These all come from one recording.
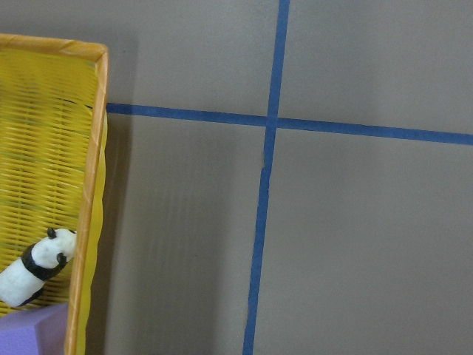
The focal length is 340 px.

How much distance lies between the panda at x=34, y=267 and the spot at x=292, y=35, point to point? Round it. 32 centimeters.
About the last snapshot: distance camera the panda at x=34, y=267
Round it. 29 centimeters.
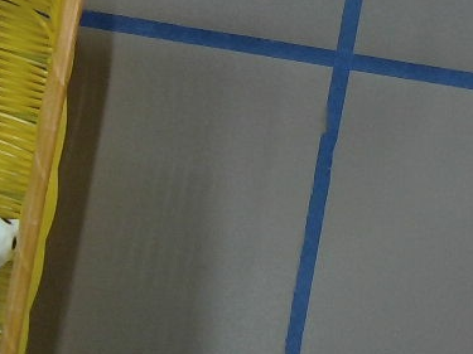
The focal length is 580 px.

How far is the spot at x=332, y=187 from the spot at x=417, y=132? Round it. 6 centimeters.
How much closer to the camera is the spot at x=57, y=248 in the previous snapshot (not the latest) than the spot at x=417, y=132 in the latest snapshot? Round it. 5 centimeters.
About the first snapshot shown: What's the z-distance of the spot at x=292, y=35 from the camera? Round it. 33 centimeters.
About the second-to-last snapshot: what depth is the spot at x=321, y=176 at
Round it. 33 centimeters.
